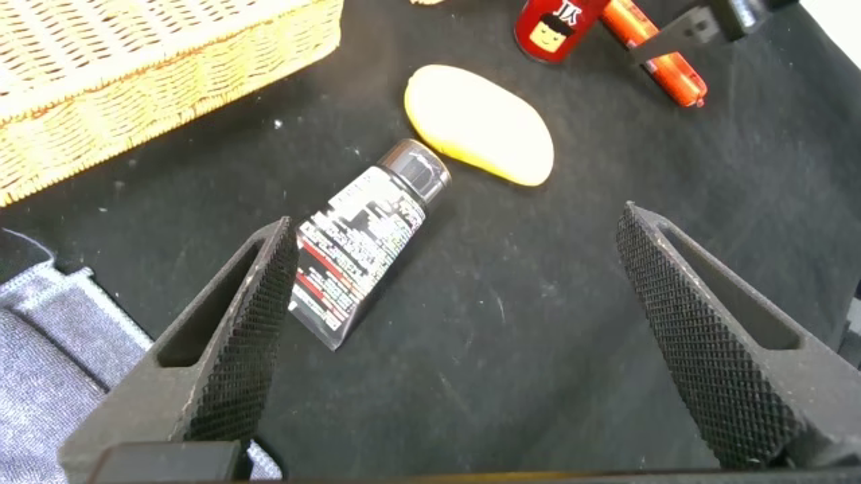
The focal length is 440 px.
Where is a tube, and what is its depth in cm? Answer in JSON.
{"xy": [363, 249], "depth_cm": 26.1}
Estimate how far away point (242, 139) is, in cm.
28.6
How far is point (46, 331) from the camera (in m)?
0.21
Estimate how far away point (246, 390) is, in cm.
8.6
